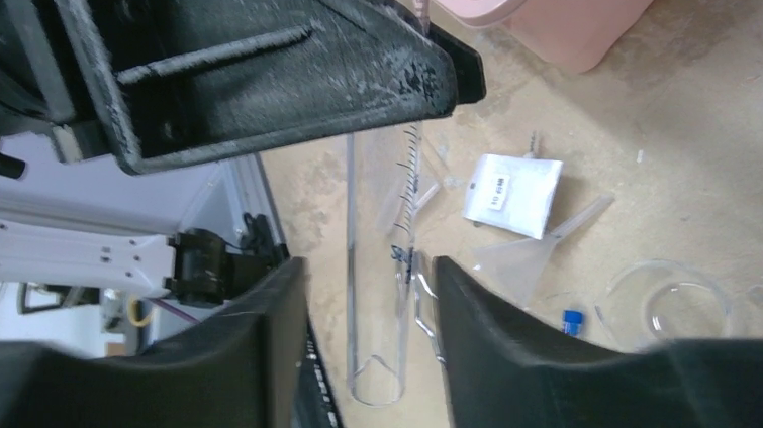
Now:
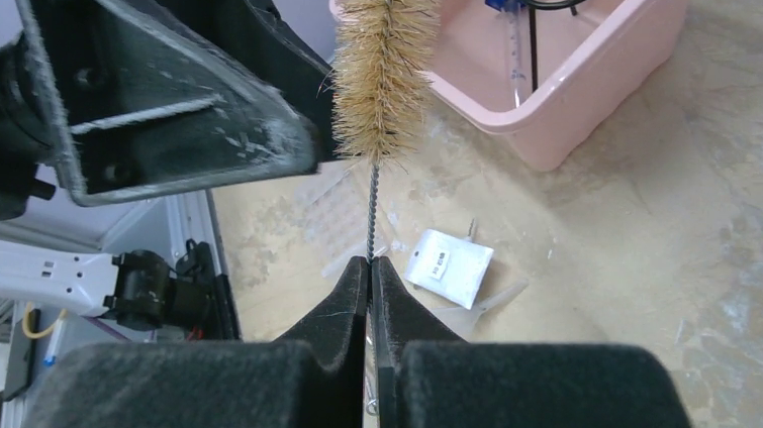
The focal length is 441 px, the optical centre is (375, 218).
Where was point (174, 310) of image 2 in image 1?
[234, 285]
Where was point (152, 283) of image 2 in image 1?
[207, 261]
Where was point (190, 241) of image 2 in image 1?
[247, 216]
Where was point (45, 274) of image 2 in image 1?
[105, 259]
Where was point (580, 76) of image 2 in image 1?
out of view
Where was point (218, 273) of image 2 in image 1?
[277, 242]
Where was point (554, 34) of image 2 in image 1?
out of view
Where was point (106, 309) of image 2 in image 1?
[167, 290]
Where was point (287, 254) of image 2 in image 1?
[338, 213]
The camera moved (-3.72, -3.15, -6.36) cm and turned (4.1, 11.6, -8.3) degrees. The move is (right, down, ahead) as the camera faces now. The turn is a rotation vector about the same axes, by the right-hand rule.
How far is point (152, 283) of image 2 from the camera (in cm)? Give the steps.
In image 1: (207, 261)
Lens distortion: small
With the camera's turn undone = (207, 261) rotated by (-4.1, -11.6, 8.3) degrees = (85, 265)
Disparity in x = 85 − 152 = -67 px
Pixels from centre = 85 − 375 = -290 px
Depth = (focal length × move right − pixels from centre × move ahead) / disparity = (441 × (-3.72) − (-290) × (-6.36)) / (-67) = (-1640.52 − 1844.4) / (-67) = -3484.92 / (-67) = 52.0 cm
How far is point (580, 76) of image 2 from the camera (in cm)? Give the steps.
In image 1: out of view, so can't triangulate
Depth ≈ 30.0 cm
